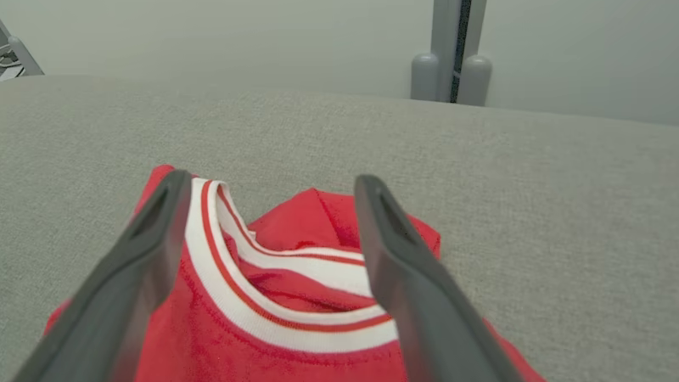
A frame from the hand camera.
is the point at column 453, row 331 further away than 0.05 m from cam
yep

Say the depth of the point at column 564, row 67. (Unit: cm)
57.8

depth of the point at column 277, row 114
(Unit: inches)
15.1

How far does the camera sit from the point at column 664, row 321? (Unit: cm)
23.4

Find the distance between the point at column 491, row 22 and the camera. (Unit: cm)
55.8

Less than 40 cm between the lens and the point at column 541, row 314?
yep

